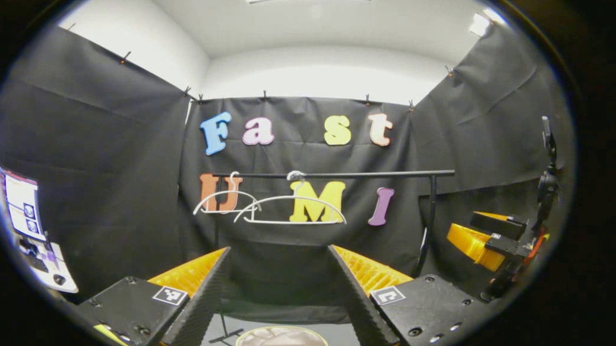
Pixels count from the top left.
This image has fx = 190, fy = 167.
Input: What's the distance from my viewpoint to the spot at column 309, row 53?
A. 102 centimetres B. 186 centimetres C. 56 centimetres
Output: B
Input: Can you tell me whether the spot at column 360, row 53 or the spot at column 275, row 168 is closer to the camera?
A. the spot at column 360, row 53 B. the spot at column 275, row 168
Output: B
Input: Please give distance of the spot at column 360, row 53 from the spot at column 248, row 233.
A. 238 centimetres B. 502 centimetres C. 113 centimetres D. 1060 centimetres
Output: A
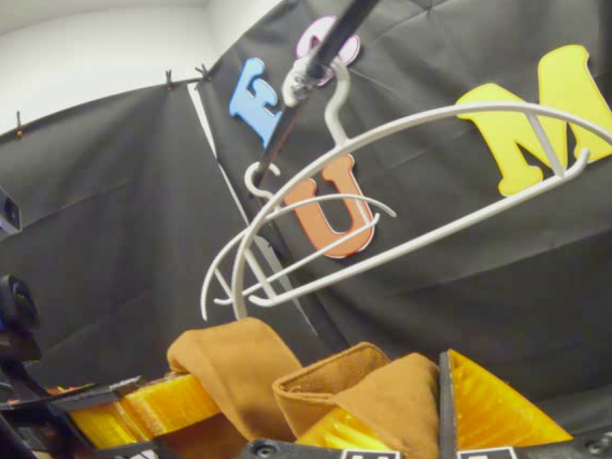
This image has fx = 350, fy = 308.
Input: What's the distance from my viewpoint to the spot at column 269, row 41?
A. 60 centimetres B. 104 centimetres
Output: B
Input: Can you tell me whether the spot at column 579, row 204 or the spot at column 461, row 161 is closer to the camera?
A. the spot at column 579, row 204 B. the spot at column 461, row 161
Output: A
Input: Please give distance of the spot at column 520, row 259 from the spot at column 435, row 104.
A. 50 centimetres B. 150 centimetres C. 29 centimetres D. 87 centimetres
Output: A
